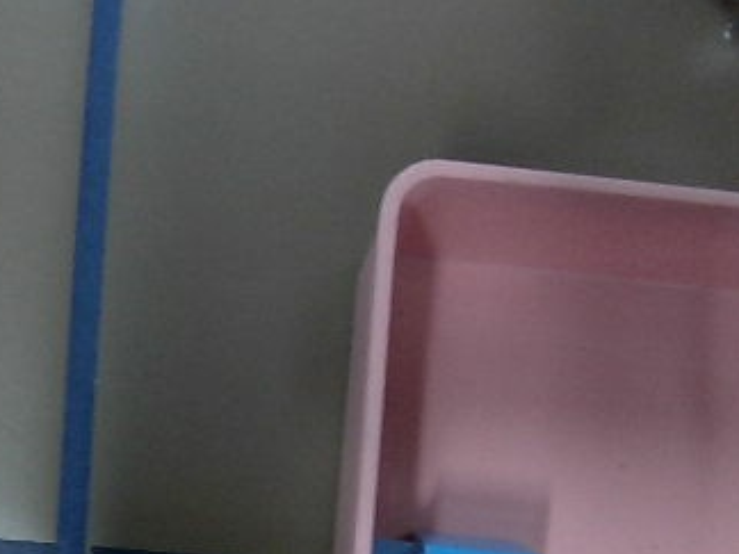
Input: How far is pixel 197,115 from where the picture was taken (millimetres)? Leave out the unit.
Output: 361
Input: Which is at a greater distance from the camera, pixel 703,71 or pixel 340,516?
Output: pixel 703,71
Input: How far back from the lens is pixel 156,543 (millimetres)? Leave out the unit.
Output: 347
Input: Find the depth of pixel 642,144. Answer in millimetres. Leave out the unit.
Output: 382
Input: Please give distance of pixel 185,345 from pixel 156,543. Answer in millimetres. Leave out the unit.
Output: 68
Input: Report the depth value at pixel 185,345. Answer in millimetres. Leave out the unit.
Output: 353
